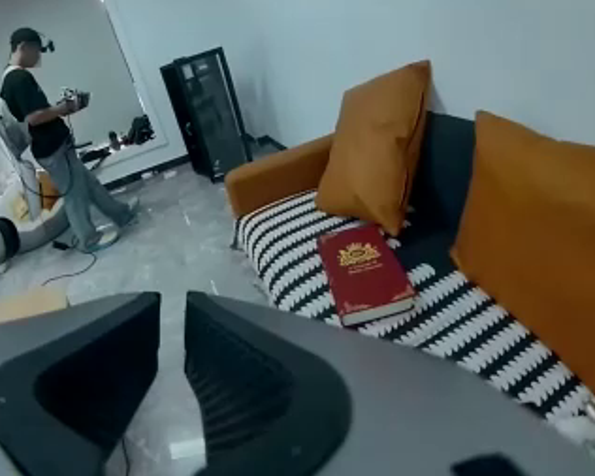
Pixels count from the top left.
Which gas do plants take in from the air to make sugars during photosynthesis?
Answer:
Plants take in carbon dioxide.
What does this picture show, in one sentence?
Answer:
A dark gripper is in front of a couch with orange cushions and a red book on a striped cover, while a person in a cap stands in the background holding a device.
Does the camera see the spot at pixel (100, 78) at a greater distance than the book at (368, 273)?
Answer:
yes
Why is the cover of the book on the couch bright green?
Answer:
It isn't green; it's red.
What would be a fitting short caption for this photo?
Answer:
Gripper approaching a couch
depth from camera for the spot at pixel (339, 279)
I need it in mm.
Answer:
743 mm
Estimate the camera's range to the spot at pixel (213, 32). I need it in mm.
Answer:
2077 mm
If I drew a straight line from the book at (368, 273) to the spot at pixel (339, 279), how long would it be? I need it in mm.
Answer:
68 mm
